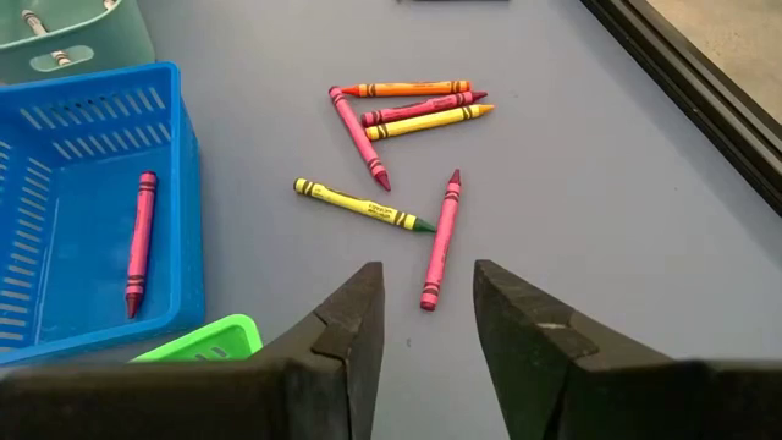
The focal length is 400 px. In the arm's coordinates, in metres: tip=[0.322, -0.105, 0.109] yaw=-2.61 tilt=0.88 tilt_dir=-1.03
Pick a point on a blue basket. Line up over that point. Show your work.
Blue basket: at (95, 127)
Where the gripper would land: (411, 361)
Offset right in the picture ≈ -0.191 m
Offset up in the picture ≈ 0.129 m
Picture right, in the arm's axes = (cos(yaw), sin(yaw)) = (cos(-2.61), sin(-2.61)) = (-0.862, -0.507)
Picture up, in the arm's axes = (-sin(yaw), cos(yaw)) = (0.507, -0.862)
Move = offset right × picture right + offset up × picture up = -0.191 × (-0.862, -0.507) + 0.129 × (0.507, -0.862) = (0.230, -0.014) m
Goal = tip + move = (0.322, -0.105) + (0.230, -0.014) = (0.552, -0.119) m
Length of the move = √(0.230² + (-0.014)²) = 0.230 m
Lined up already (within 0.02 m)? 0.230 ≥ 0.02, so no
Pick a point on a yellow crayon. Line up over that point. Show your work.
Yellow crayon: at (462, 114)
Where the gripper would land: (411, 361)
Offset right in the picture ≈ 0.038 m
Offset up in the picture ≈ 0.159 m
Picture right, in the arm's axes = (cos(yaw), sin(yaw)) = (cos(-2.61), sin(-2.61)) = (-0.862, -0.507)
Picture up, in the arm's axes = (-sin(yaw), cos(yaw)) = (0.507, -0.862)
Move = offset right × picture right + offset up × picture up = 0.038 × (-0.862, -0.507) + 0.159 × (0.507, -0.862) = (0.048, -0.156) m
Goal = tip + move = (0.322, -0.105) + (0.048, -0.156) = (0.370, -0.261) m
Length of the move = √(0.048² + (-0.156)²) = 0.163 m
Lined up already (within 0.02 m)? 0.163 ≥ 0.02, so no
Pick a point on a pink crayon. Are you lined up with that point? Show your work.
Pink crayon: at (446, 224)
Where the gripper would land: (411, 361)
Offset right in the picture ≈ 0.022 m
Offset up in the picture ≈ 0.075 m
Picture right, in the arm's axes = (cos(yaw), sin(yaw)) = (cos(-2.61), sin(-2.61)) = (-0.862, -0.507)
Picture up, in the arm's axes = (-sin(yaw), cos(yaw)) = (0.507, -0.862)
Move = offset right × picture right + offset up × picture up = 0.022 × (-0.862, -0.507) + 0.075 × (0.507, -0.862) = (0.019, -0.076) m
Goal = tip + move = (0.322, -0.105) + (0.019, -0.076) = (0.341, -0.181) m
Length of the move = √(0.019² + (-0.076)²) = 0.078 m
Lined up (within 0.02 m)? 0.078 ≥ 0.02, so no
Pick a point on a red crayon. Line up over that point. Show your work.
Red crayon: at (144, 208)
Where the gripper would land: (411, 361)
Offset right in the picture ≈ -0.157 m
Offset up in the picture ≈ 0.083 m
Picture right, in the arm's axes = (cos(yaw), sin(yaw)) = (cos(-2.61), sin(-2.61)) = (-0.862, -0.507)
Picture up, in the arm's axes = (-sin(yaw), cos(yaw)) = (0.507, -0.862)
Move = offset right × picture right + offset up × picture up = -0.157 × (-0.862, -0.507) + 0.083 × (0.507, -0.862) = (0.177, 0.008) m
Goal = tip + move = (0.322, -0.105) + (0.177, 0.008) = (0.499, -0.097) m
Length of the move = √(0.177² + 0.008²) = 0.177 m
Lined up already (within 0.02 m)? 0.177 ≥ 0.02, so no
